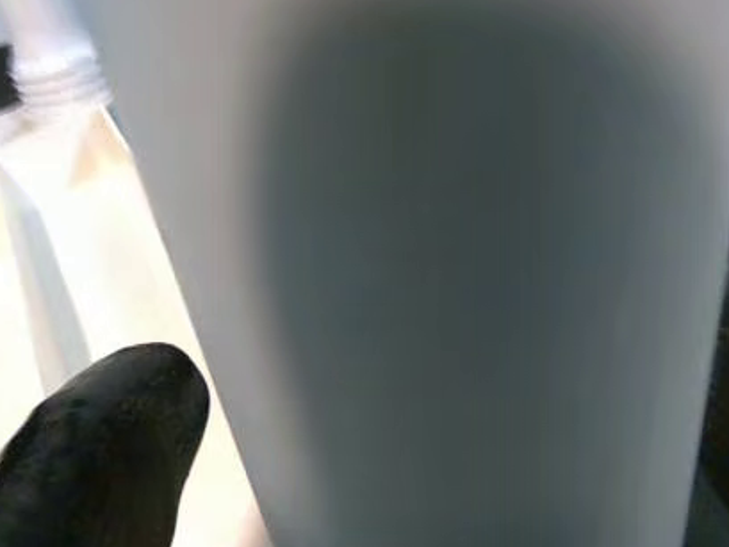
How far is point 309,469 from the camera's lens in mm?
59

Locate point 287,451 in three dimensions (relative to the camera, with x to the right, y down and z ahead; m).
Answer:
(-0.006, 0.014, 0.059)

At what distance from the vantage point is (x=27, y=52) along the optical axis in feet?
0.94

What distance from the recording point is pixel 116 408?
7.3 cm

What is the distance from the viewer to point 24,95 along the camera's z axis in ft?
0.95

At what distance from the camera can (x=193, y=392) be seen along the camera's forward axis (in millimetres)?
92

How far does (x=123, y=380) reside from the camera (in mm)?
80

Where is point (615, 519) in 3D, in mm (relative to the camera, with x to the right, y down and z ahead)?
(20, 20, 60)

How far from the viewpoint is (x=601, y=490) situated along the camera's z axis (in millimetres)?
57

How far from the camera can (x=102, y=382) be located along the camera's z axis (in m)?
0.08

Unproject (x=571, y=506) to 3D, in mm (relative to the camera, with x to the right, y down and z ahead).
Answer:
(16, 18, 57)

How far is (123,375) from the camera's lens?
0.08 metres
